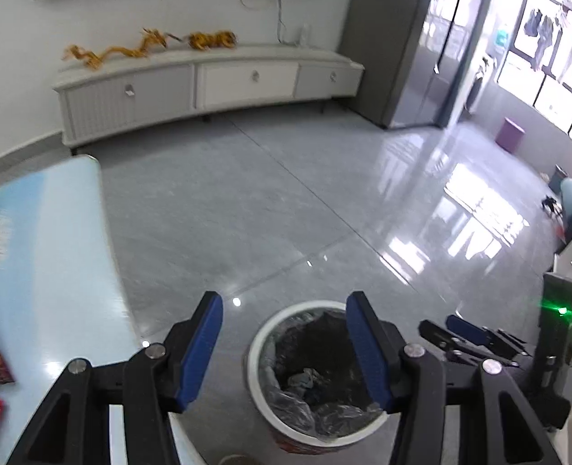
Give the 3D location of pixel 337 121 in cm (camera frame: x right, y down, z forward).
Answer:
(34.3, -72.8, 171.1)

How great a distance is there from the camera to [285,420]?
32.4 centimetres

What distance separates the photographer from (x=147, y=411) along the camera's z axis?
53 millimetres

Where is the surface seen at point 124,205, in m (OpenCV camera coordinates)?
(-0.588, -0.096, 0.889)

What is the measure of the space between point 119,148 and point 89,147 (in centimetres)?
18.5

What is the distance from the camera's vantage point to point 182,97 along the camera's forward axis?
1.11 meters

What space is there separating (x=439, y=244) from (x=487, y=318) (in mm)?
383

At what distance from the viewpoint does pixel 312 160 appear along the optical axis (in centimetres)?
129.9

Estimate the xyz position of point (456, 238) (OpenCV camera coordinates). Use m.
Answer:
(0.781, 0.033, 1.108)

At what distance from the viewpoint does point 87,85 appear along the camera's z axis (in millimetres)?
769

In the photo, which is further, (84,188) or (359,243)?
(359,243)

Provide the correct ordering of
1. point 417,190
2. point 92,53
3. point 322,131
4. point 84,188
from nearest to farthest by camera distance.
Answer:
point 84,188
point 92,53
point 417,190
point 322,131

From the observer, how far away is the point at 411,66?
1.41 meters

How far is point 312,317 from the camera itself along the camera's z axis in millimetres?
446

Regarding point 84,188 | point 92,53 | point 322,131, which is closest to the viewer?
point 84,188

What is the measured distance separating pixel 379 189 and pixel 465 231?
1.604ft

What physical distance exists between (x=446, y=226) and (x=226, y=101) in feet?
4.05

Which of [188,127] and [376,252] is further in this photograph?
[188,127]

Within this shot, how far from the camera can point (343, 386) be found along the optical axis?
45.6 centimetres

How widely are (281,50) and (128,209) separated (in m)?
1.20

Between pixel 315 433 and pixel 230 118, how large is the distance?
60.17 inches

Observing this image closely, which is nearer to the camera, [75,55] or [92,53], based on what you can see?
[75,55]

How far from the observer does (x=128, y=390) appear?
0.06m
